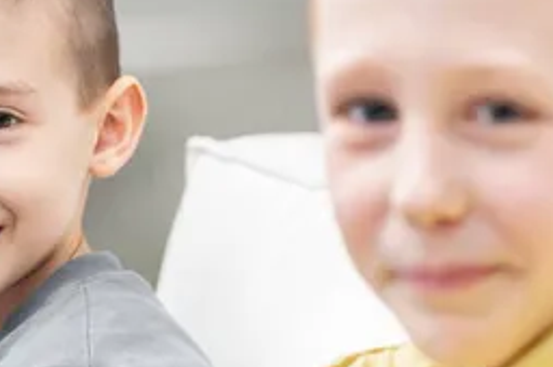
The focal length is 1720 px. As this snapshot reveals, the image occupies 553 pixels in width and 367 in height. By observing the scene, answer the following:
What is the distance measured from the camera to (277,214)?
4.29 feet

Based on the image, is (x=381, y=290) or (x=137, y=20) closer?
(x=381, y=290)

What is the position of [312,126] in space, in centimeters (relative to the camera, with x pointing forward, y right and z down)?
(193, 4, -6)

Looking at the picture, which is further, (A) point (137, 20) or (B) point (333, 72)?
(A) point (137, 20)

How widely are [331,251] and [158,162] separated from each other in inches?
27.7

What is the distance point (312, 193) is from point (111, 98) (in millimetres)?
187

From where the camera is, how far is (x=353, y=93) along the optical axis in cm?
60

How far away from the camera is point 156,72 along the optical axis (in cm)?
190

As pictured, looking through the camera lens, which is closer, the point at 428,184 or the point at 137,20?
the point at 428,184

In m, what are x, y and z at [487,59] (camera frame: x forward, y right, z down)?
(0.57, 0.07, -0.04)

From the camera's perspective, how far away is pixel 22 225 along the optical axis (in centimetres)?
112

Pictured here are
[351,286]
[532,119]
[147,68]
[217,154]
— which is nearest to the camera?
[532,119]

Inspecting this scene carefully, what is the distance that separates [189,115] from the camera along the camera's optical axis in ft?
6.24

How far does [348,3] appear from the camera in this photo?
60 cm

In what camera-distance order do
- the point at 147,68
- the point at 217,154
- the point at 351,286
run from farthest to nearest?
the point at 147,68
the point at 217,154
the point at 351,286

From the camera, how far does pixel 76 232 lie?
1188 mm

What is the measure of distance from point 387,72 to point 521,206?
2.5 inches

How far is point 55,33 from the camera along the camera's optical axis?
1.13m

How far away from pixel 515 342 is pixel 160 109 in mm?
1308

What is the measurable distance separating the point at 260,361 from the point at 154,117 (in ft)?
2.35

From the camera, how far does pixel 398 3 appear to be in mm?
581

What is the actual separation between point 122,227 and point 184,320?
1.79ft

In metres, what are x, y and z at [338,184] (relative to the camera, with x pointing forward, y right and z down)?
(0.61, 0.02, 0.00)
